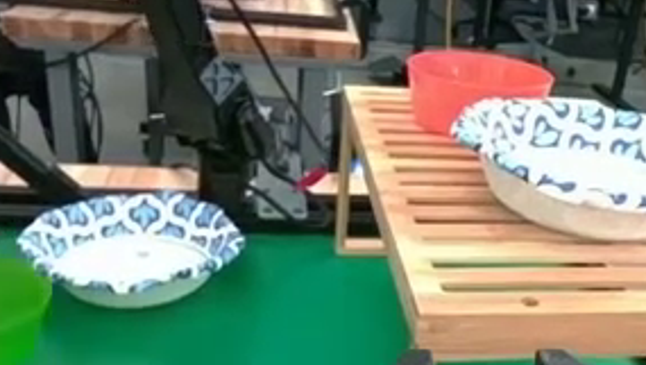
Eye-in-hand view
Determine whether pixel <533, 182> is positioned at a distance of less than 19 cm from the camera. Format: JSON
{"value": false}

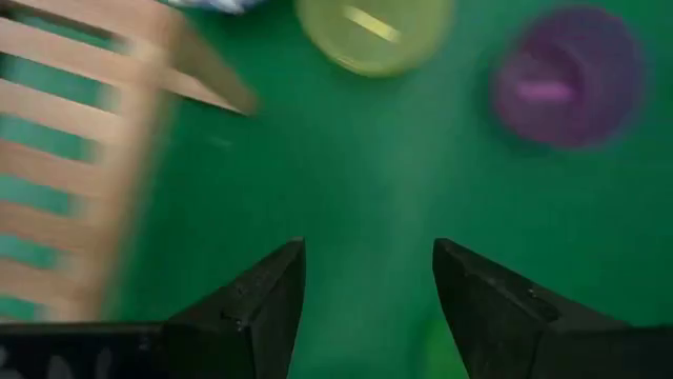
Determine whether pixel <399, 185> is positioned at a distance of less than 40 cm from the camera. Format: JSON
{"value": true}

